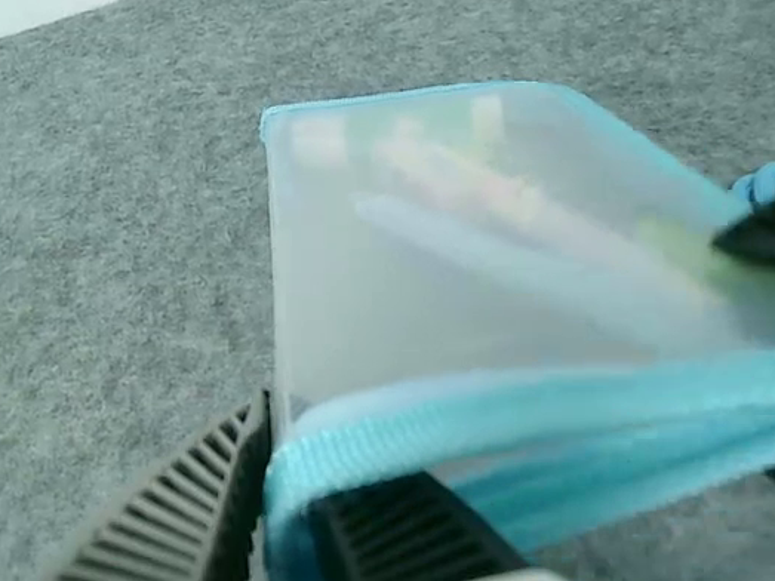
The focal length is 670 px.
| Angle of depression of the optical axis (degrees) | 55° |
